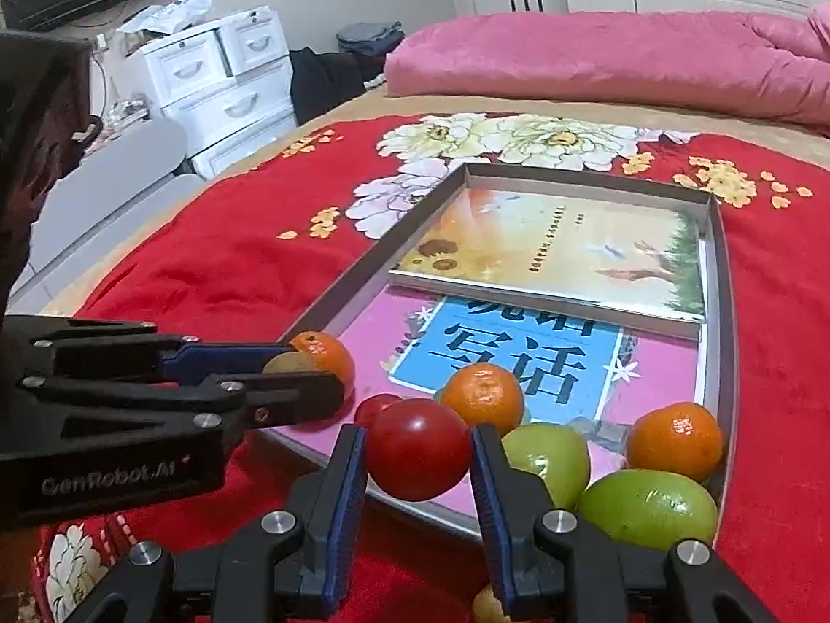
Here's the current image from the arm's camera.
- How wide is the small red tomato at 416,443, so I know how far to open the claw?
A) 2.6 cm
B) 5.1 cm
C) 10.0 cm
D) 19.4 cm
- A
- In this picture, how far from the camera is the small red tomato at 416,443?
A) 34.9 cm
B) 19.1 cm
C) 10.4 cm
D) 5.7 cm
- C
